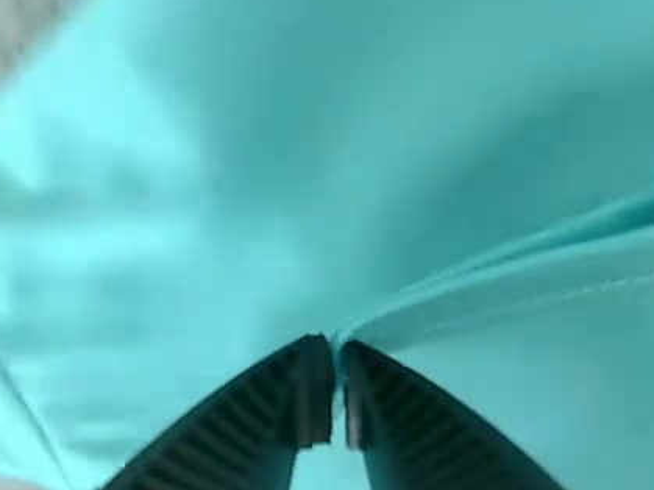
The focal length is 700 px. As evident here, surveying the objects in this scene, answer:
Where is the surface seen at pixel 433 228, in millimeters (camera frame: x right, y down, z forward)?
(22, -3, 147)

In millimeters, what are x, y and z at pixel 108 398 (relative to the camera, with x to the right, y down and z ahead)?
(-43, 30, 143)

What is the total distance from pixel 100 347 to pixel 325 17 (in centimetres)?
7.9

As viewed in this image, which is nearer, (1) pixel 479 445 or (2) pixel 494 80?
(1) pixel 479 445

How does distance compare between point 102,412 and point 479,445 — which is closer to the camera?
point 479,445

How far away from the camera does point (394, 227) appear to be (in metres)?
0.147

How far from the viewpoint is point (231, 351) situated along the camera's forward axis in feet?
0.488

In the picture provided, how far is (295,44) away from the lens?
5.63 inches

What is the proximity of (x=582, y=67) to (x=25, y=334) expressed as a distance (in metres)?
0.120

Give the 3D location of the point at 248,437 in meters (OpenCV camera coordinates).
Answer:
(-0.011, 0.027, 0.101)

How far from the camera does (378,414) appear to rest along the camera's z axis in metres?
0.109

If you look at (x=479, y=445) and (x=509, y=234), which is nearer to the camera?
(x=479, y=445)

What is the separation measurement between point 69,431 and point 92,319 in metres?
0.022

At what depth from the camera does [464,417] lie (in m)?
0.103

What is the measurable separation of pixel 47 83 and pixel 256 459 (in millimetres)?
91

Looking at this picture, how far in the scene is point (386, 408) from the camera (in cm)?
10.9

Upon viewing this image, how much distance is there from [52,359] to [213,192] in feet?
0.145

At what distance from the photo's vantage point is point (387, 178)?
0.476 feet

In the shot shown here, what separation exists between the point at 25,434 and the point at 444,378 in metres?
0.081

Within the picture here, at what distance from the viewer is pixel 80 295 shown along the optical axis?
5.50 inches

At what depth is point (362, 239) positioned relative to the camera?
0.483ft
